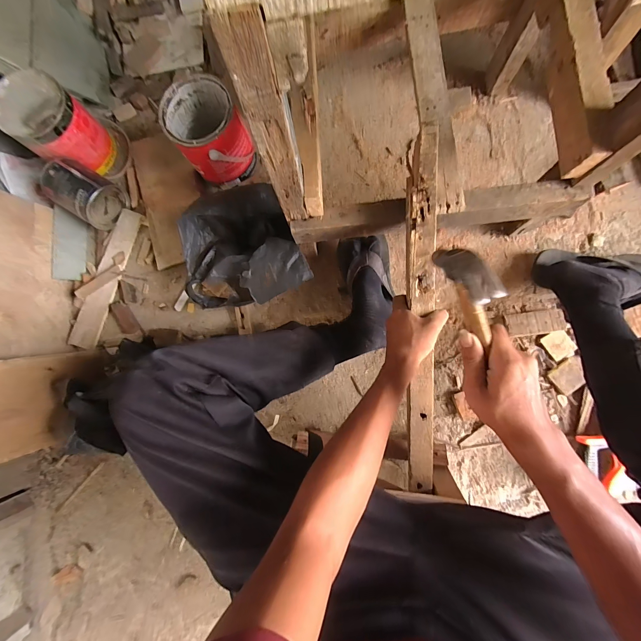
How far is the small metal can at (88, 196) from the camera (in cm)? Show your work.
Edges: (42, 170), (119, 215)
True size ≈ 21.1 cm
Apparent size = √((119 − 42)² + (215 − 170)²) = 89 px
Focal length ≈ 290 px
Distance from the camera = focal length × true size ÷ apparent size = 290 × 21.1 ÷ 89 = 68.8 cm
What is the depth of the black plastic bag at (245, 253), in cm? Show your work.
Edges: (211, 193), (263, 304)
True size ≈ 26.7 cm
Apparent size = √((263 − 211)² + (304 − 193)²) = 123 px
Distance from the camera = focal length × true size ÷ apparent size = 290 × 26.7 ÷ 123 = 63.0 cm
